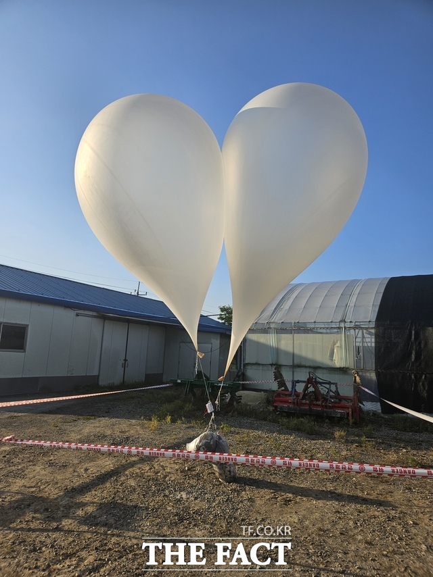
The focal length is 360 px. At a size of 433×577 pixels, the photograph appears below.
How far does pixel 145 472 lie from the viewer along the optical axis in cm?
505

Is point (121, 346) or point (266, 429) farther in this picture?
point (121, 346)

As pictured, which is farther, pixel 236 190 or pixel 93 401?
pixel 93 401

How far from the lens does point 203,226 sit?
3.96 m

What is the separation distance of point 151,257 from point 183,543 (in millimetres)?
2786

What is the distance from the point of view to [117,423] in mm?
8453

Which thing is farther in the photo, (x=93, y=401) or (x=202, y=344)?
(x=202, y=344)

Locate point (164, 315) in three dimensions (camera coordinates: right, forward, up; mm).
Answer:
(-2773, 19328, -1468)

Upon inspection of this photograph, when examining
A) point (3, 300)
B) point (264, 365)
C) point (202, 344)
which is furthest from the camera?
point (202, 344)

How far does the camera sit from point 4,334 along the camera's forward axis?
1180cm

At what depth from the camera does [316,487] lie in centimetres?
474

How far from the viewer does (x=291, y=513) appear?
392 cm

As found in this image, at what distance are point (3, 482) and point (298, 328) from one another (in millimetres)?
10906

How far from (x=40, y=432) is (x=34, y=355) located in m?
5.94

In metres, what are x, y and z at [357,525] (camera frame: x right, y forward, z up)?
(1.45, 3.70, -2.44)

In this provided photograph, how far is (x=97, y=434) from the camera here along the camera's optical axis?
7258 millimetres

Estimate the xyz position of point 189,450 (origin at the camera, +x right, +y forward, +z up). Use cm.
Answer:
(-38, 499, -225)

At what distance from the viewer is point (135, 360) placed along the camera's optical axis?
1695cm

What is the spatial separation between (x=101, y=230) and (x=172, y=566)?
131 inches

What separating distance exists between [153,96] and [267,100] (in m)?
1.27

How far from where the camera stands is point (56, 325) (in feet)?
43.9

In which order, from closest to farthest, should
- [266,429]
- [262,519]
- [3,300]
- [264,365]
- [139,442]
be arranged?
[262,519] < [139,442] < [266,429] < [3,300] < [264,365]

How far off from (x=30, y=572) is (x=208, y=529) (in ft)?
5.08
